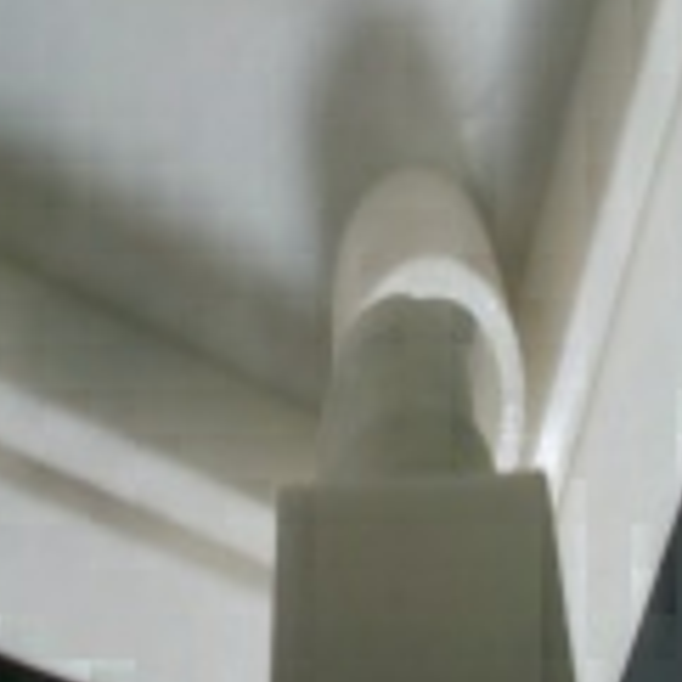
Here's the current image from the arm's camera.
Query: Straight-line distance, the surface at (2, 194) to the surface at (53, 70)?
Result: About 1.7 cm.
Query: Depth of the surface at (431, 87) from the viewer?
Result: Estimated at 16.5 cm.
Query: What's the camera depth reading for the surface at (53, 70)?
Result: Maybe 16.2 cm.
Query: Is the surface at (115, 656) less than 30 cm away from where the picture was taken?
Result: yes
Query: Between the surface at (622, 70) and the surface at (346, 222), what's closest to the camera?
Result: The surface at (622, 70) is nearer the lens.
Query: is the camera less than 10 cm away from the surface at (2, 194)
Result: no
